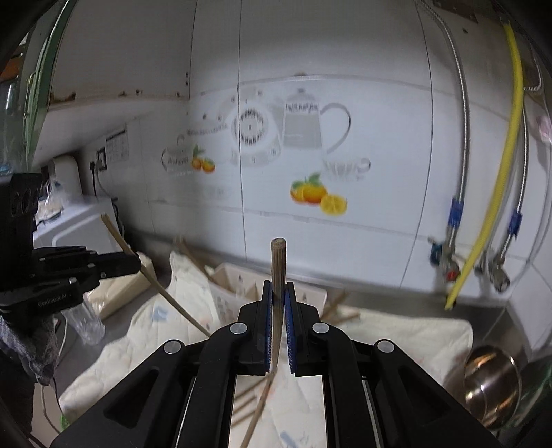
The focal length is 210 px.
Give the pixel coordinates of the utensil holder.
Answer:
[238,293]

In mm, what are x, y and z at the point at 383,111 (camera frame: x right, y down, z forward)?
(163, -187, 251)

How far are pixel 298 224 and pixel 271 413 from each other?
1.097ft

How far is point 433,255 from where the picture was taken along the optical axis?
299mm

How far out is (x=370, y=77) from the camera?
234 millimetres

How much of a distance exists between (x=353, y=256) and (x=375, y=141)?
204 mm

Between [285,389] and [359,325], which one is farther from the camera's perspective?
[359,325]

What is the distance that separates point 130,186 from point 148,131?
0.21 meters

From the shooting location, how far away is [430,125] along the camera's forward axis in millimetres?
228

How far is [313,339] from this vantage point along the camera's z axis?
0.248 ft

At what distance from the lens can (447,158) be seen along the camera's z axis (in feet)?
0.77

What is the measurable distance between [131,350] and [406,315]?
1.868 feet

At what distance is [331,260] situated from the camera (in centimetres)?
39.1

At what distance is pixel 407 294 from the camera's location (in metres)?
0.33

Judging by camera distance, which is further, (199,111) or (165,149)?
(165,149)

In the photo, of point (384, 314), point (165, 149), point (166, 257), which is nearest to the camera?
point (384, 314)

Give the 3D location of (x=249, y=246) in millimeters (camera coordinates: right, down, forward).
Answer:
(-56, 25, 453)

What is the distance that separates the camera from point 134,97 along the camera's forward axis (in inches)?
9.42
